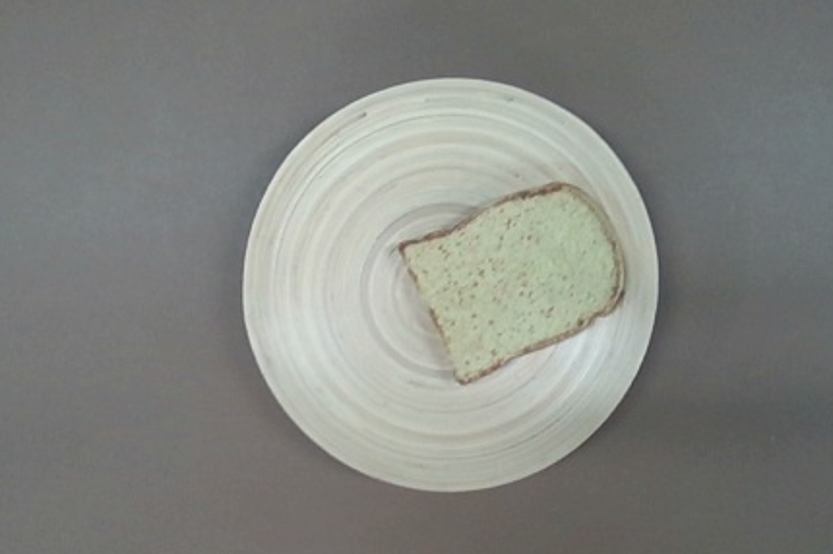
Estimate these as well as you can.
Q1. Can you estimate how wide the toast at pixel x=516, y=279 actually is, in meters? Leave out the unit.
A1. 0.141

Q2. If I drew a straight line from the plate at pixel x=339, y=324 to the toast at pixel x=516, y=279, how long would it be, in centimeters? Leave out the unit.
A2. 13.7

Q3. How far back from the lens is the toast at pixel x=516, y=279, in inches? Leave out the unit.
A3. 21.6

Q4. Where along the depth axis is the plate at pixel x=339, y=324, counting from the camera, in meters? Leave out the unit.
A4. 0.583

